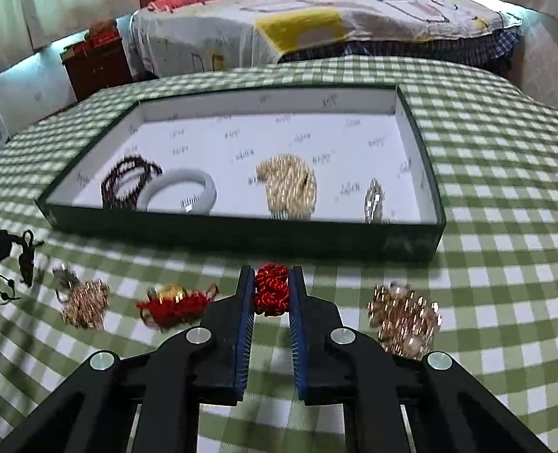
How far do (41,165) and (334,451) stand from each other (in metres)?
0.485

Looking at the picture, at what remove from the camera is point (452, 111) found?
323 mm

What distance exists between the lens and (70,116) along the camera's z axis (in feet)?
1.625

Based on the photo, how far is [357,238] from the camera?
178mm

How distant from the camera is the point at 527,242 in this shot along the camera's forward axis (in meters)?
0.180

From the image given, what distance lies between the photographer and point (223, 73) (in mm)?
512

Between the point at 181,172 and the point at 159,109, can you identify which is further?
the point at 159,109

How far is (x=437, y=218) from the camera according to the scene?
0.170 meters

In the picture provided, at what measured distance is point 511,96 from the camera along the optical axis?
1.135 feet

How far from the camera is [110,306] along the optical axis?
18.7 centimetres

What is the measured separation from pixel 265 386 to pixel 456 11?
1.394 m

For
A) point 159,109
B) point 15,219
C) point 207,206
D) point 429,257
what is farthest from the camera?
point 159,109

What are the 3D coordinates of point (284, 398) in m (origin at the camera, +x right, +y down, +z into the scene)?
(0.003, 0.087, 0.140)

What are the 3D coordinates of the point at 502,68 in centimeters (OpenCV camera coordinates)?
(116.3, -77.6, 114.4)

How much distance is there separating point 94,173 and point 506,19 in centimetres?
170.5

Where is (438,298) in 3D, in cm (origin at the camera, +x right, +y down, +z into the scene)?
(9.5, 4.4, 16.7)

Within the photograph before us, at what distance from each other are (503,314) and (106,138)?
411 mm

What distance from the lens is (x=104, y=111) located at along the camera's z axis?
462 mm

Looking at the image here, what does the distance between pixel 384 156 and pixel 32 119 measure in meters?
2.802

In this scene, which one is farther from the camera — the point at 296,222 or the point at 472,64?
the point at 472,64

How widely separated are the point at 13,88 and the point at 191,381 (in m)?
2.839

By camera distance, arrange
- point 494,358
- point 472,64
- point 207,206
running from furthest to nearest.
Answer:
point 472,64 → point 207,206 → point 494,358

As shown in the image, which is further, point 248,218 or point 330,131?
point 330,131
